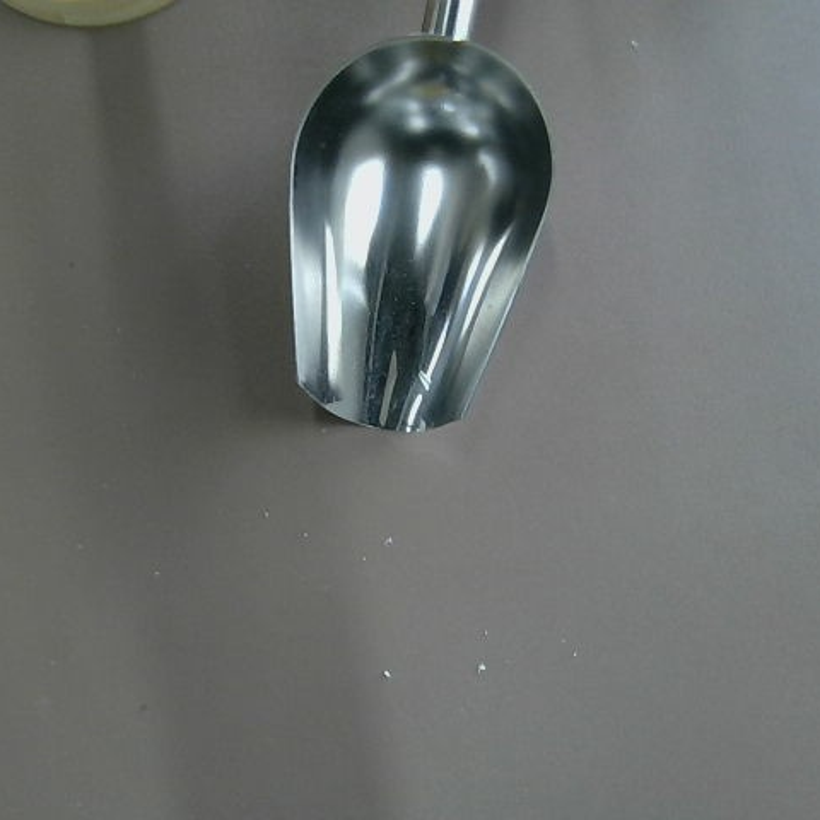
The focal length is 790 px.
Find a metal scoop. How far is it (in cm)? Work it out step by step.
Position in the image: (421, 238)
Endpoints: (421, 33), (421, 431)
Apparent size = 431 - 33 = 398 px
Real size ~ 14.8 cm
Distance from the camera = focal length * real size / apparent size = 790 * 14.8 / 398 = 29.4 cm
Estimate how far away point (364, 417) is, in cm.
32.3
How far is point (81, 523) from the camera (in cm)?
34.4
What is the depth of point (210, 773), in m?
0.337
